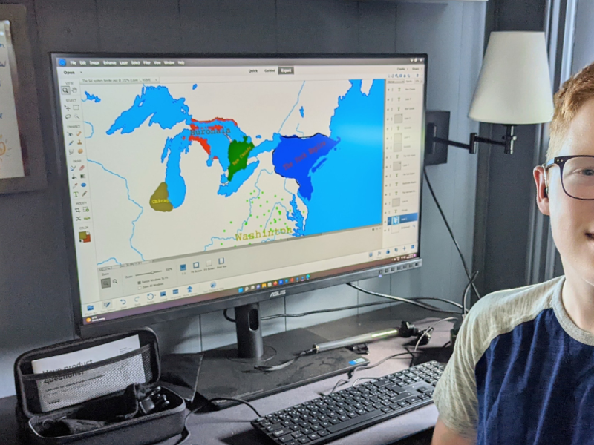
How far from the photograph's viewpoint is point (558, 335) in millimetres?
874

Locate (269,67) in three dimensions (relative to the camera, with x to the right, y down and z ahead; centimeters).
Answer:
(-5, -29, 117)

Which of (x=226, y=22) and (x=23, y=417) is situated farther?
(x=226, y=22)

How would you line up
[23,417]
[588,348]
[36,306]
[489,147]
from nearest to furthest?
1. [588,348]
2. [23,417]
3. [36,306]
4. [489,147]

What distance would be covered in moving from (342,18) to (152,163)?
1.93ft

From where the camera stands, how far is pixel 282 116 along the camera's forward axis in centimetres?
121

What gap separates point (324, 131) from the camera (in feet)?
4.14

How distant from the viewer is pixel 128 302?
1.13m

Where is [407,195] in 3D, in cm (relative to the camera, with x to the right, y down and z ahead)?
(25, -6, 139)

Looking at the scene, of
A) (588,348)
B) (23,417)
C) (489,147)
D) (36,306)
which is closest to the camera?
(588,348)

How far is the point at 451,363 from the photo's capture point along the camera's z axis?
1.02 meters

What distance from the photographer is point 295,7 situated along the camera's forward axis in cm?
134

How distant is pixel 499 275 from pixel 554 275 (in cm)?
15

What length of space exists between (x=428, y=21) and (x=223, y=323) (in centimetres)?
87

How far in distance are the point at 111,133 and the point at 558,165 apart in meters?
0.70

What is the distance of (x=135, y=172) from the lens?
1.09 m

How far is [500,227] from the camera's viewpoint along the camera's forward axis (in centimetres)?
170

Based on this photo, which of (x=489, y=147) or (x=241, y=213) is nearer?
(x=241, y=213)

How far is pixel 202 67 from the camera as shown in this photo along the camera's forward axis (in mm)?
1107

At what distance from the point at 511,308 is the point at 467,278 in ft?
2.72

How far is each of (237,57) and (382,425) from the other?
70 centimetres

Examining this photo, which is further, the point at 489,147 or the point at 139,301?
the point at 489,147

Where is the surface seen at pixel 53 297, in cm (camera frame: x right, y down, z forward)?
(-48, 15, 121)
